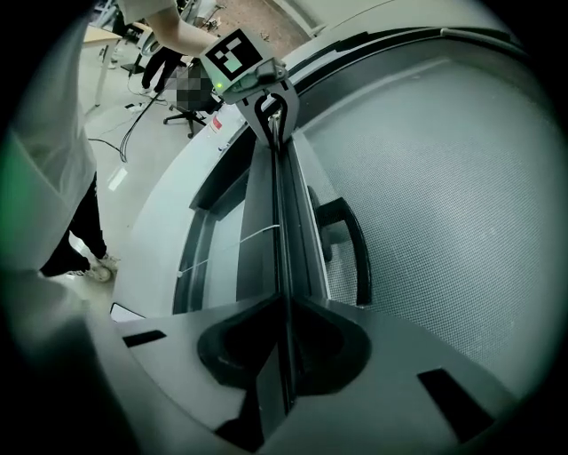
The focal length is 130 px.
Estimate the distance from the camera to pixel <378, 257>. 5.5 in
Please verify whether the lens is less than 16 in from pixel <203, 248>. True or false? False
Find the depth of pixel <250, 130>. 16.2 in
Depth-wise, which is further back, pixel <192, 303> or pixel <189, 171>? Pixel <189, 171>
Give me the range from the camera to pixel <188, 302>. 21.0 in
Pixel <203, 248> and pixel <192, 303>: distance? 11.6 in
i need the depth for pixel <360, 156> 8.1 in
Any idea how far pixel <250, 130> is from pixel <378, 257>? 21.0 in
